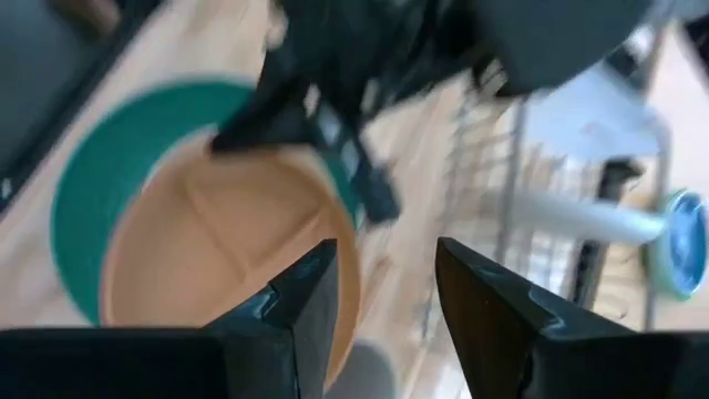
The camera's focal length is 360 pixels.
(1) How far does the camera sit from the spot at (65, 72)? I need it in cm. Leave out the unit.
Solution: 28.8
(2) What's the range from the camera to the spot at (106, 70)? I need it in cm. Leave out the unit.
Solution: 30.1
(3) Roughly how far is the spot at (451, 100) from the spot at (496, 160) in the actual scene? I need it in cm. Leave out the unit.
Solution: 12.3
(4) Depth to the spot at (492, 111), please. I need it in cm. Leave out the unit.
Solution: 54.1
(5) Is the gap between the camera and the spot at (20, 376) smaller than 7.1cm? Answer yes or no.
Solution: yes
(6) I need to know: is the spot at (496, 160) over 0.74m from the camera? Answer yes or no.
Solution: no
